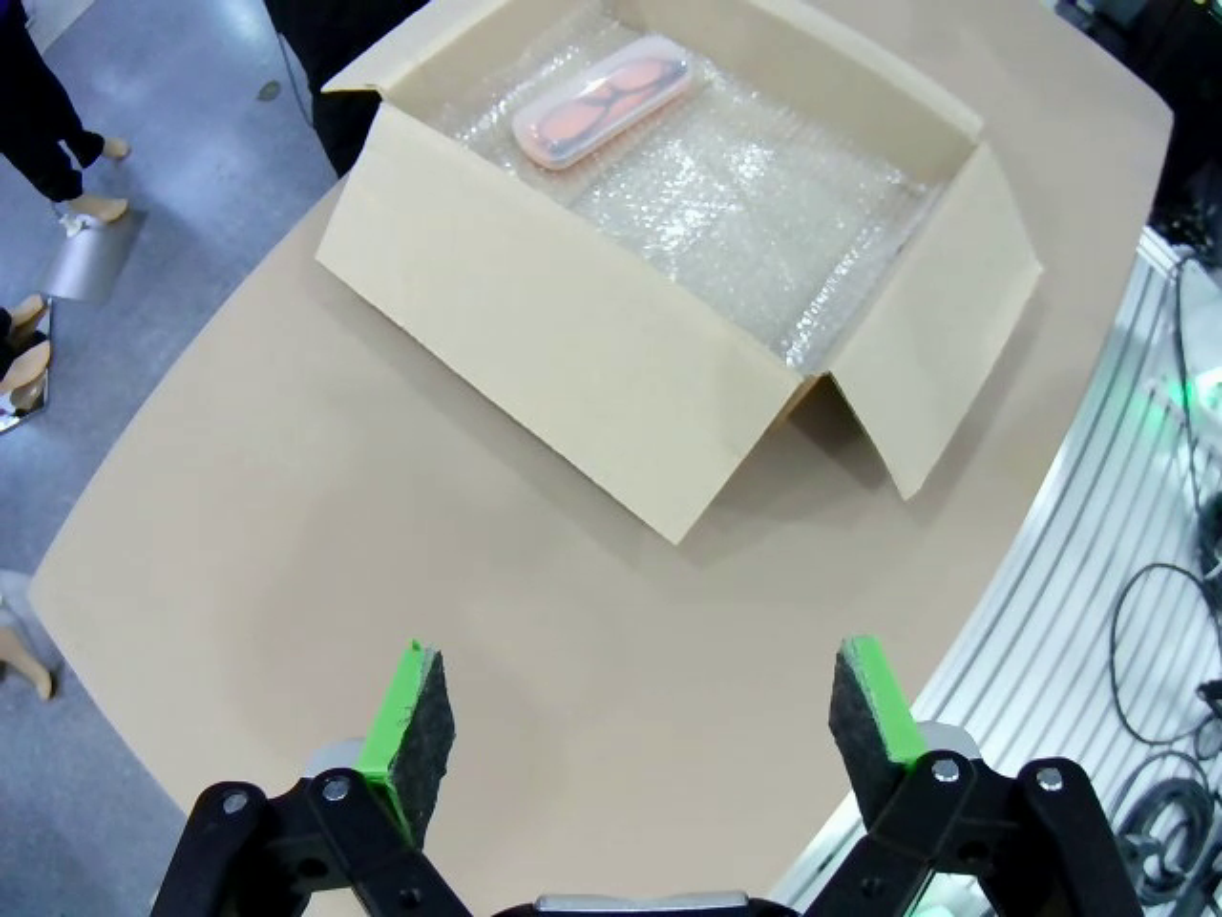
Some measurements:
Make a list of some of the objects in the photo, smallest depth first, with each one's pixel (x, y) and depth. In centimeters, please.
1. open cardboard box: [629, 375], 40.5 cm
2. clear bubble wrap: [772, 216], 49.4 cm

